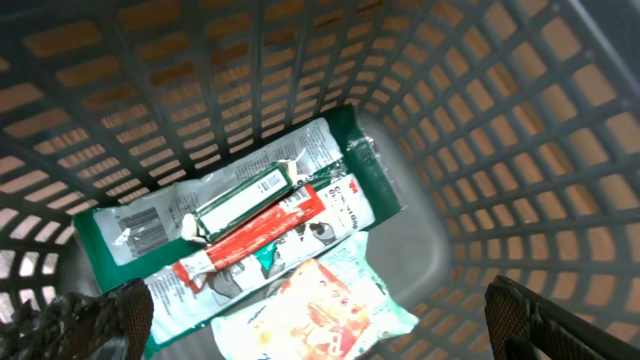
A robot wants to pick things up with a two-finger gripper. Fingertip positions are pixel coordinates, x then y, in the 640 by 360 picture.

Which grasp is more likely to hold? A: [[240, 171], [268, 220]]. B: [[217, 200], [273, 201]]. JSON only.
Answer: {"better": "A", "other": "too_narrow"}

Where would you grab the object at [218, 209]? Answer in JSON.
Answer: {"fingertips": [[228, 177], [260, 225]]}

